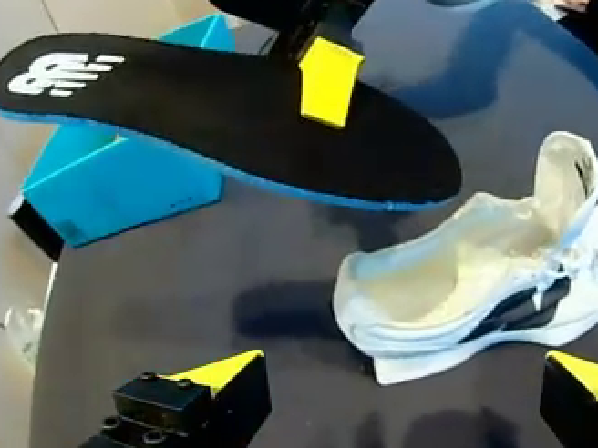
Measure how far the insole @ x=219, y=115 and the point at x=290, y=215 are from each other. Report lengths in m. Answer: 0.309 meters
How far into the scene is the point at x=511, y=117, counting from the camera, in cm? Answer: 44.3 centimeters
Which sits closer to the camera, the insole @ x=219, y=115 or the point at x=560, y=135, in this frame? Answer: the insole @ x=219, y=115
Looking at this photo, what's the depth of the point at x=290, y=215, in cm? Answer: 45.5 centimeters
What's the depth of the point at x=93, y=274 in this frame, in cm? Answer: 51.8 centimeters
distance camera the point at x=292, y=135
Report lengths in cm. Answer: 15.6 centimeters
